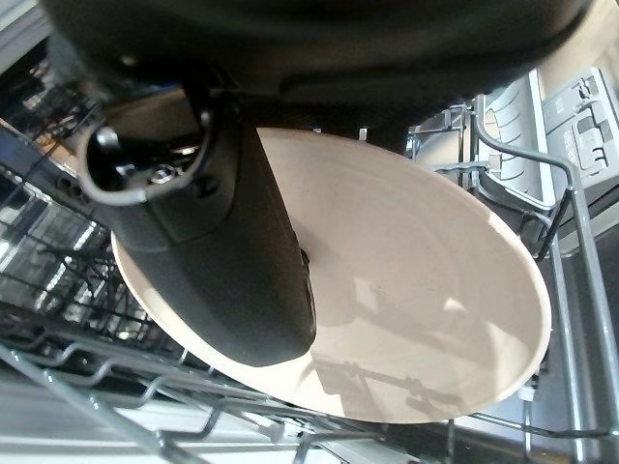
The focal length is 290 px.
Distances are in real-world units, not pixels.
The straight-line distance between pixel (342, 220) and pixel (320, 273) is 3.3 cm.
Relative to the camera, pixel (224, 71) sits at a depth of 5.0 cm.
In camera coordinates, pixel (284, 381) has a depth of 19.8 cm.
